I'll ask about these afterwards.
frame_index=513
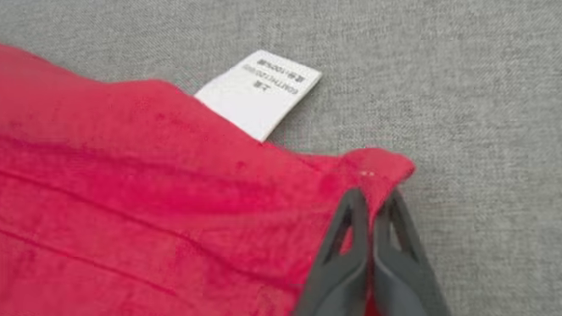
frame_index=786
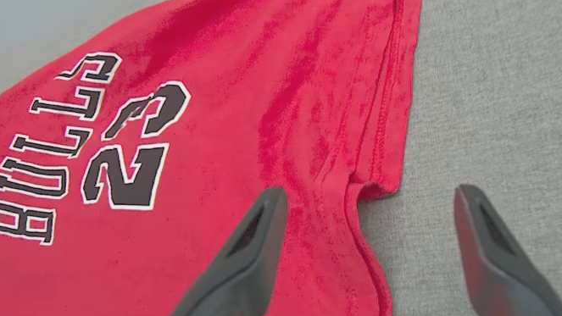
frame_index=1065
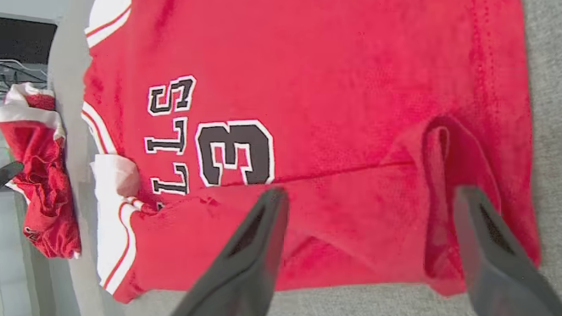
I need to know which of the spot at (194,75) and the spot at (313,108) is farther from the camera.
The spot at (194,75)
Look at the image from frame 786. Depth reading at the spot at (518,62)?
Approximately 19.2 centimeters
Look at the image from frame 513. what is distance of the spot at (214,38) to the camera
Approximately 16.1 centimeters
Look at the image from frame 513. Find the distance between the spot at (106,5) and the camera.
Approximately 19.4 centimeters
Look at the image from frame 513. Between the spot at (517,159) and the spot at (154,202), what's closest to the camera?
The spot at (517,159)
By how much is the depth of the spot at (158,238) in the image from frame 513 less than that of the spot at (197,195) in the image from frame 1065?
15.7 centimeters
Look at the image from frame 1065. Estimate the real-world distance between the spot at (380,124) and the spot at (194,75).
Approximately 15.6 centimeters
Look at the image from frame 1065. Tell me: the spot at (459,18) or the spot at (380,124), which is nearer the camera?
The spot at (459,18)
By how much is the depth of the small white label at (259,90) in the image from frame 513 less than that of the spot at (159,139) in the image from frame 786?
15.1 centimeters
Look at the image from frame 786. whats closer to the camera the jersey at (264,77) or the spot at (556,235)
The spot at (556,235)
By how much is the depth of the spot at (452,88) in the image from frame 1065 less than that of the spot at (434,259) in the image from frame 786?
3.0 centimeters
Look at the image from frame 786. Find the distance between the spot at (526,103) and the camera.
Approximately 18.0 centimeters
